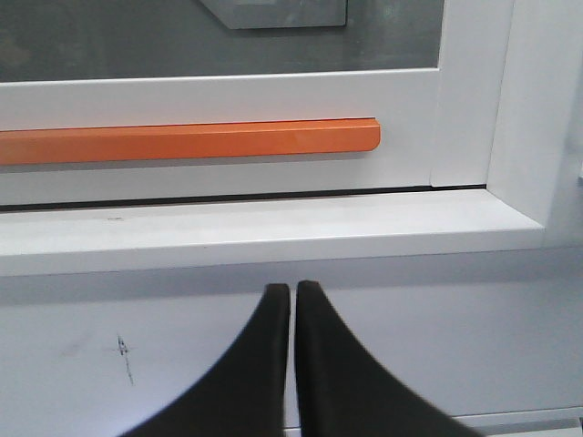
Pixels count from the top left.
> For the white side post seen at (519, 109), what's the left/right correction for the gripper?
18.5 cm to the right, more or less.
